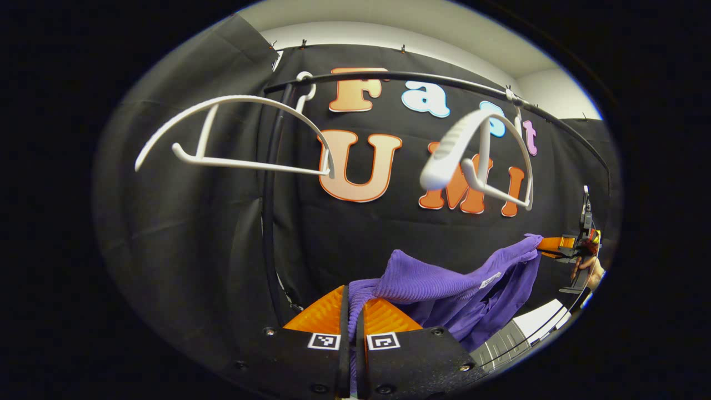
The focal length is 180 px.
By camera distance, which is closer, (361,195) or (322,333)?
(322,333)

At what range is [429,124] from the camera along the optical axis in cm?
62.4

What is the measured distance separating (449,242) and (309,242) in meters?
0.63

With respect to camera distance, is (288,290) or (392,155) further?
(288,290)

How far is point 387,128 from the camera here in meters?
0.62

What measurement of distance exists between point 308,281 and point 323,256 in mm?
229

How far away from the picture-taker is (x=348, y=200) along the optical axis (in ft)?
2.24

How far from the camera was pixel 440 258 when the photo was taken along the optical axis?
2.383 ft

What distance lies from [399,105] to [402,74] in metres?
0.52

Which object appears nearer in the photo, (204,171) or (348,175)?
(204,171)

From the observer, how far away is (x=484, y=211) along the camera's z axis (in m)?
0.68

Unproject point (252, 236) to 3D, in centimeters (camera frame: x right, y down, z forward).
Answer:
(-41.6, 16.0, 62.6)

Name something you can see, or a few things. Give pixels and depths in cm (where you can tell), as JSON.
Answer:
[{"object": "purple garment", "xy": [444, 283], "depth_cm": 11.7}, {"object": "white hangers", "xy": [233, 134]}]

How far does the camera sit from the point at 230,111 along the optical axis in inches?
17.64

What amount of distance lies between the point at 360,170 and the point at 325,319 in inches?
24.13

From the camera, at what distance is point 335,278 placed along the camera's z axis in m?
0.76

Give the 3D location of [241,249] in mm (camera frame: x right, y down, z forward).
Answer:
(-434, 205, 564)

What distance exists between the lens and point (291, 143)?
2.210ft
